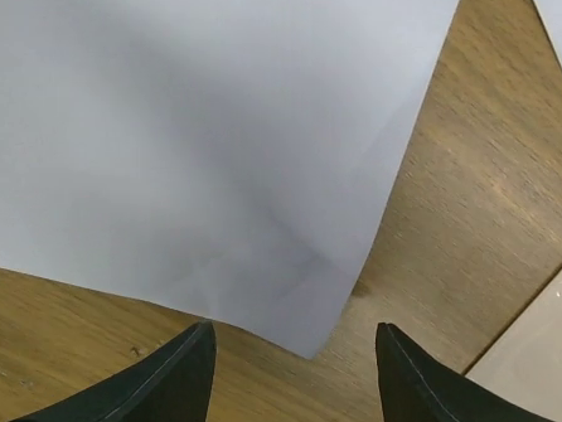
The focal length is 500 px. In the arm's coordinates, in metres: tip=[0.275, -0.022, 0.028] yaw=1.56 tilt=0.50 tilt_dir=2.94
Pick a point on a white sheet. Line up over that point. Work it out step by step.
White sheet: pixel (180, 139)
Where the gripper would land: (289, 310)
Gap right in the image ≈ -0.031 m
Gap up in the image ≈ 0.057 m
Image right, in the arm's axes = (cos(yaw), sin(yaw)) = (cos(1.56), sin(1.56)) = (0.011, 1.000)
Image up, in the arm's axes = (-sin(yaw), cos(yaw)) = (-1.000, 0.011)
Move = gap right × image right + gap up × image up = -0.031 × (0.011, 1.000) + 0.057 × (-1.000, 0.011) = (-0.057, -0.030) m
Target = tip + move = (0.275, -0.022) + (-0.057, -0.030) = (0.218, -0.052) m
Length of the move = √((-0.057)² + (-0.030)²) = 0.064 m
Lined up to begin with (within 0.02 m)? 0.064 ≥ 0.02, so no
